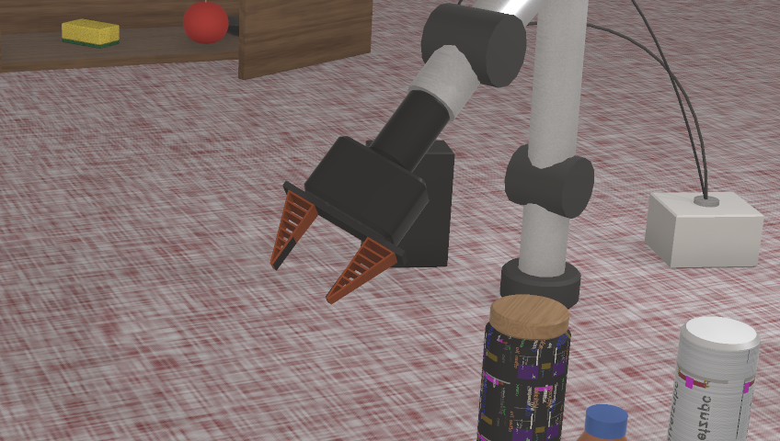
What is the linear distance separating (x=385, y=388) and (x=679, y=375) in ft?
0.93

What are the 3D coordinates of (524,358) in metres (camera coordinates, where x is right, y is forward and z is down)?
(0.107, 1.150, 0.110)

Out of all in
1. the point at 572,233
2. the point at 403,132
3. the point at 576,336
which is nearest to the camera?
the point at 403,132

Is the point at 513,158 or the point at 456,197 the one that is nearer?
the point at 513,158

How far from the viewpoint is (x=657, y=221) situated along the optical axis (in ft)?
5.68

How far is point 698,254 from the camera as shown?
5.560 ft

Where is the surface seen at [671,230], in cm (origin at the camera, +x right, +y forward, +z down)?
(32.8, 169.0, 1.1)

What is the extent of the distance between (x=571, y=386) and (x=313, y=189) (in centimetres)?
32.7

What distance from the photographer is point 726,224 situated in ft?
5.54

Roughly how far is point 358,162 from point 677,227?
0.56 metres

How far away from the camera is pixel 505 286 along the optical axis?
5.127 feet

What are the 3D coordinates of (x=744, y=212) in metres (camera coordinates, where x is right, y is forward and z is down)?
(0.415, 1.697, -0.009)

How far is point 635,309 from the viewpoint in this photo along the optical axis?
1.57 metres

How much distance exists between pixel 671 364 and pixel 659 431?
0.15 m

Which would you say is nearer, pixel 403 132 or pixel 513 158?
pixel 403 132

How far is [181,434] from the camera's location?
49.08 inches

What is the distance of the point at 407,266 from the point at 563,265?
191mm

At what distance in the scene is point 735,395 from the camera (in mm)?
1196

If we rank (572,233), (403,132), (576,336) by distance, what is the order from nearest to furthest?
1. (403,132)
2. (576,336)
3. (572,233)

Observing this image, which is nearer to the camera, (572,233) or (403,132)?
(403,132)

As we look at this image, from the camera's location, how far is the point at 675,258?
1691 millimetres

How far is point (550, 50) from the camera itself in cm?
147.1

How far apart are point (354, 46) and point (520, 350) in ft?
5.21
